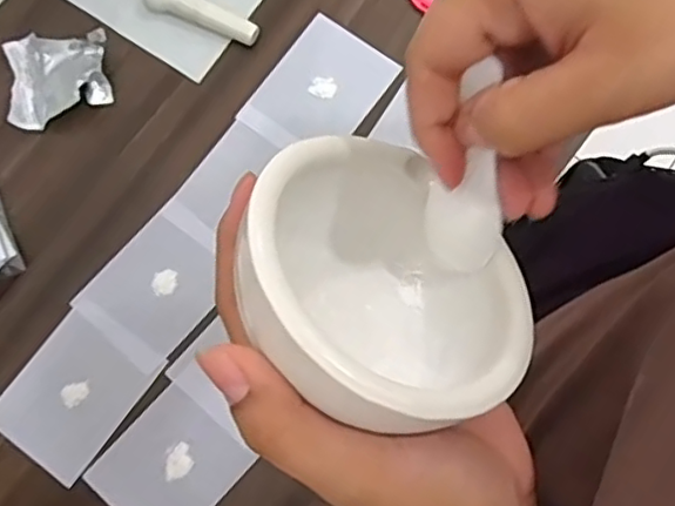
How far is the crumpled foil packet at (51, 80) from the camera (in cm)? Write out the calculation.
Endpoints: (9, 98), (114, 98)
Actual size ≈ 8.3 cm
Apparent size = 114 − 9 = 105 px
Focal length ≈ 700 px
Depth = focal length × actual size ÷ apparent size = 700 × 8.3 ÷ 105 = 55.3 cm
